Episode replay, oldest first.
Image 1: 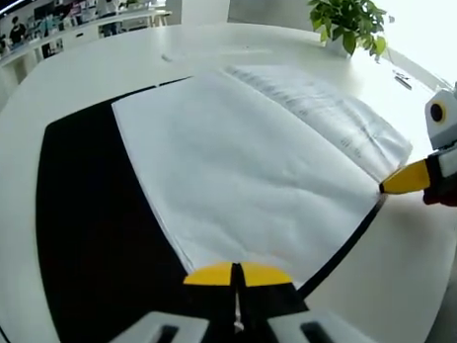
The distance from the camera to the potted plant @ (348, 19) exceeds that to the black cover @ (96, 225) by 399 millimeters.
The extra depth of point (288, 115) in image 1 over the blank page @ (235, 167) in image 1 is 58 millimeters.
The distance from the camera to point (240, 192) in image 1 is 161 millimeters.
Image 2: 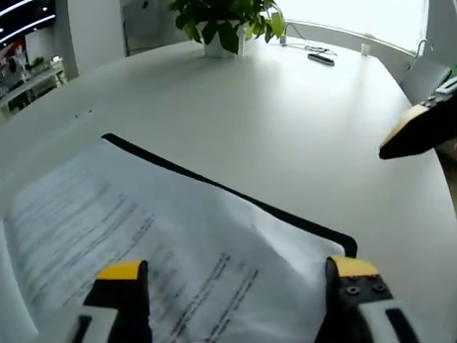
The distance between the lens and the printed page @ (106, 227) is 138 millimeters.
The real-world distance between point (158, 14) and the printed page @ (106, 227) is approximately 3140 millimeters.
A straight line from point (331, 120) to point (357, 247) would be 205 millimeters long.
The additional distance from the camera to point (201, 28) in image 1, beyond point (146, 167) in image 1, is 546 millimeters.
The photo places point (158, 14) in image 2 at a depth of 2170 millimeters.
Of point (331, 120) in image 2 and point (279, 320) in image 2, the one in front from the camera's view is point (279, 320) in image 2.
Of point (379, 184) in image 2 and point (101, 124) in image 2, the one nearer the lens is point (379, 184) in image 2.
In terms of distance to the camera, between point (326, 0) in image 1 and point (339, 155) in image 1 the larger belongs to point (326, 0) in image 1.
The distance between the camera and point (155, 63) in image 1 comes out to 363 millimeters.
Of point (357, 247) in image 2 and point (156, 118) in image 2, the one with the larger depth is point (156, 118) in image 2.
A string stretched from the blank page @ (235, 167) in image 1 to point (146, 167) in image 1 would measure 78 millimeters.
